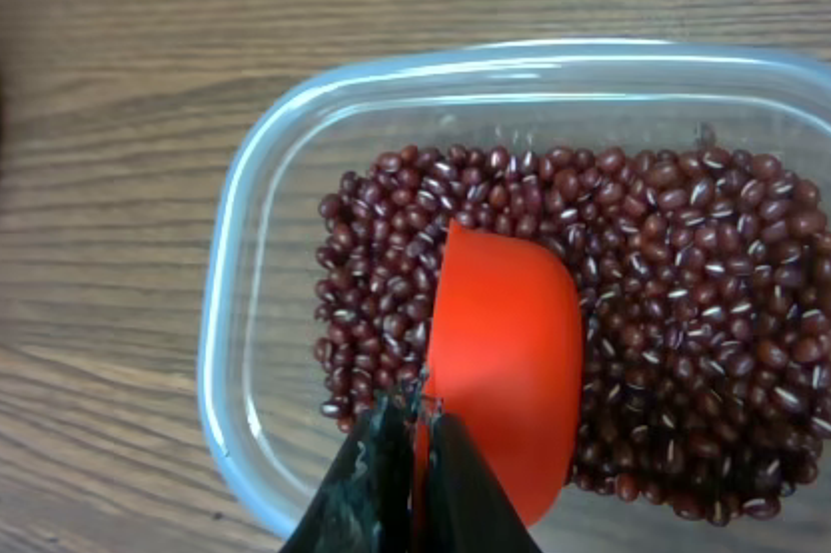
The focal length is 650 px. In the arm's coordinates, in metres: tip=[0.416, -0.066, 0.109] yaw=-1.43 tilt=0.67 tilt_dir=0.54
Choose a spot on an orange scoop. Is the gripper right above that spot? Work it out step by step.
Orange scoop: pixel (506, 346)
Where the gripper would land: (539, 382)
Offset right in the image ~ 0.008 m (measured in the arm's xy plane; from this camera angle, the point appears left of the landing spot)
Offset up in the image ~ 0.014 m
Image right, in the arm's axes = (cos(yaw), sin(yaw)) = (cos(-1.43), sin(-1.43)) = (0.140, -0.990)
Image up, in the arm's axes = (-sin(yaw), cos(yaw)) = (0.990, 0.140)
Move = offset right * image right + offset up * image up = 0.008 * (0.140, -0.990) + 0.014 * (0.990, 0.140) = (0.015, -0.006) m
Goal = tip + move = (0.416, -0.066) + (0.015, -0.006) = (0.431, -0.072) m
Length of the move = sqrt(0.015**2 + (-0.006)**2) = 0.016 m
Lined up (within 0.02 m)? 0.016 < 0.02, so yes
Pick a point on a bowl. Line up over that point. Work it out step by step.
Bowl: pixel (582, 92)
Where the gripper would land: (539, 382)
Offset right in the image ~ 0.021 m
Offset up in the image ~ 0.069 m
Image right, in the arm's axes = (cos(yaw), sin(yaw)) = (cos(-1.43), sin(-1.43)) = (0.140, -0.990)
Image up, in the arm's axes = (-sin(yaw), cos(yaw)) = (0.990, 0.140)
Move = offset right * image right + offset up * image up = 0.021 * (0.140, -0.990) + 0.069 * (0.990, 0.140) = (0.071, -0.011) m
Goal = tip + move = (0.416, -0.066) + (0.071, -0.011) = (0.487, -0.077) m
Length of the move = sqrt(0.071**2 + (-0.011)**2) = 0.072 m
Lined up to begin with (within 0.02 m)? 0.072 >= 0.02, so no
